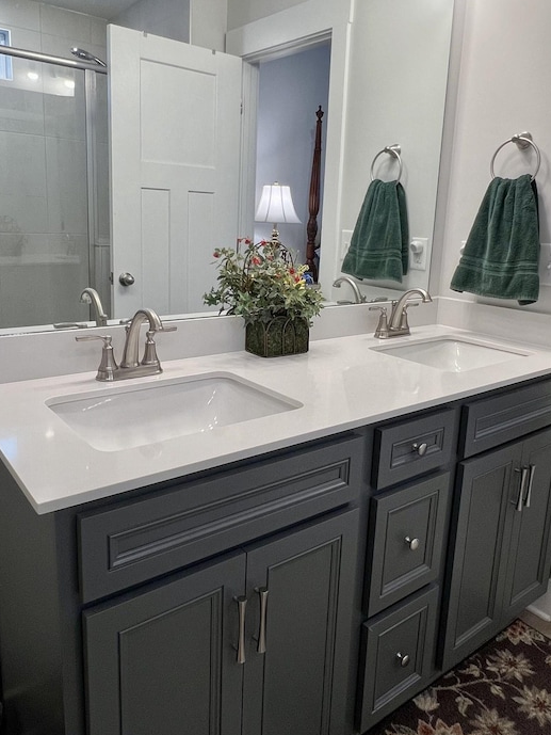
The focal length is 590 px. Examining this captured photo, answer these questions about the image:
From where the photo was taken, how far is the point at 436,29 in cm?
191

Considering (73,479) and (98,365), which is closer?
(73,479)

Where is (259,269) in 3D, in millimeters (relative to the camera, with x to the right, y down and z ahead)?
(-42, -264, 1566)

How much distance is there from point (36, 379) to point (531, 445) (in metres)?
1.29

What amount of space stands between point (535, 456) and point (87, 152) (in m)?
1.42

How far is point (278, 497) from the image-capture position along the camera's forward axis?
1062 mm

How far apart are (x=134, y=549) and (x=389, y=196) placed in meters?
1.49

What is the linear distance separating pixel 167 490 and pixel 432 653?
1.02 metres

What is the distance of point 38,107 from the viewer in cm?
123

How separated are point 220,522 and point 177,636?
19cm

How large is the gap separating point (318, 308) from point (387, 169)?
670 millimetres

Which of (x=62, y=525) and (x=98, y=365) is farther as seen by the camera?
(x=98, y=365)

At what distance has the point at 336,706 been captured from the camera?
1303mm

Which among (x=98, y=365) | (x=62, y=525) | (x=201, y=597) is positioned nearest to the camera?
(x=62, y=525)

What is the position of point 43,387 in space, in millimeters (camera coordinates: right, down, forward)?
(-490, 41, 1257)

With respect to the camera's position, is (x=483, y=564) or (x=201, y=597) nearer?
(x=201, y=597)

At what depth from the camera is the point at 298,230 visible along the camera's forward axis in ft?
5.75

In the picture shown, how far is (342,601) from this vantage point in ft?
4.04

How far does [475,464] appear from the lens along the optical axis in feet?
4.82

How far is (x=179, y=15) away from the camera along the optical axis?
1.39 metres

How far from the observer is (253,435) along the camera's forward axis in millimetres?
1019

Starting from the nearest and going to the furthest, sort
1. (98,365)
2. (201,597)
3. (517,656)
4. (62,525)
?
1. (62,525)
2. (201,597)
3. (98,365)
4. (517,656)

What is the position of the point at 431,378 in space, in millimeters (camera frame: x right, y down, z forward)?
(385, 25, 1446)
